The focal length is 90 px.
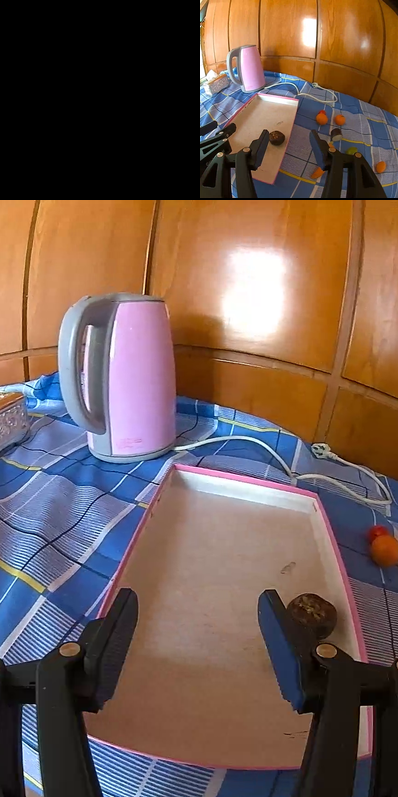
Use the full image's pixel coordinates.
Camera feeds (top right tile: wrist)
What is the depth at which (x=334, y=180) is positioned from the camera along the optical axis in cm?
4.0

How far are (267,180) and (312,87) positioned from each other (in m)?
0.469

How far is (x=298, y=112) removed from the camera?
1.094ft

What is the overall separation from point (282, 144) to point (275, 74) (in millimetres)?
445

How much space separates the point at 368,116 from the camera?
34.7 cm

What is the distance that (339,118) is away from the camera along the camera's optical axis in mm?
291

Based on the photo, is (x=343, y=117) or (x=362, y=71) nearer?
(x=343, y=117)

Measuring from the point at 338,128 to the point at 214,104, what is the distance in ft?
1.733

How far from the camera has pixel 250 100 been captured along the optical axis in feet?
1.058

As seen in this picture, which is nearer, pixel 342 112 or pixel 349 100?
pixel 342 112

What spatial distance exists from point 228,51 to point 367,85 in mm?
1095

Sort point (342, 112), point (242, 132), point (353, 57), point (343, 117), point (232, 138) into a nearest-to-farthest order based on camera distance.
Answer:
point (232, 138) → point (242, 132) → point (343, 117) → point (342, 112) → point (353, 57)

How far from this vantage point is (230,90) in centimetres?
44.9

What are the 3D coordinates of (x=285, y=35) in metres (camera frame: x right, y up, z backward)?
(-0.067, 0.362, -0.441)

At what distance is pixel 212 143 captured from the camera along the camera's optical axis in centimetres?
6.8

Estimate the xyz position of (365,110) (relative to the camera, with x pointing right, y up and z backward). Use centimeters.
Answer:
(33.7, -5.1, -37.9)

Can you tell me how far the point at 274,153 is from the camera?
190 mm

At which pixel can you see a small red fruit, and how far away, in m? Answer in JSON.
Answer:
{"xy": [322, 112], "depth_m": 0.312}

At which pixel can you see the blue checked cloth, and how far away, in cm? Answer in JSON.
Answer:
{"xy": [367, 129], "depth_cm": 27.3}
